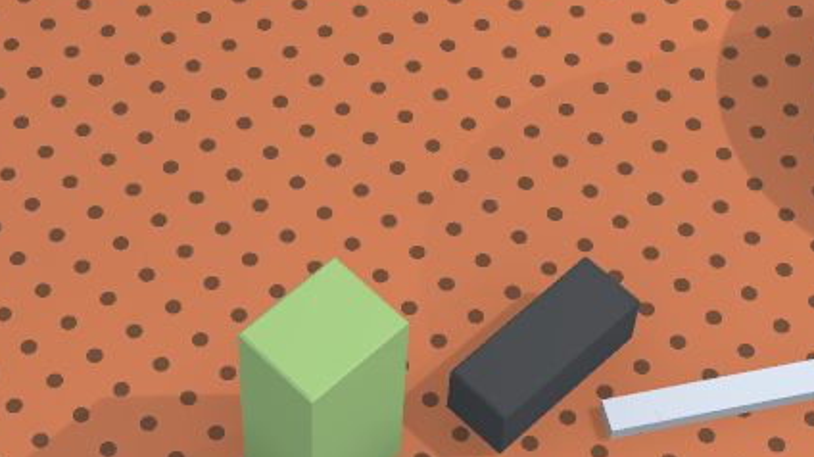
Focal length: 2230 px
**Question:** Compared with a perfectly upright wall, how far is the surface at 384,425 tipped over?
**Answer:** 0°

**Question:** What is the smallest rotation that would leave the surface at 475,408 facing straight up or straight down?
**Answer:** 89°

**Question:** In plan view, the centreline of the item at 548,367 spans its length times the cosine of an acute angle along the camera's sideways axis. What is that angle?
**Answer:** 45°

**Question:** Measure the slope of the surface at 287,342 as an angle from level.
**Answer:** 0°

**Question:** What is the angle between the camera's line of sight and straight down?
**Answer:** 33°

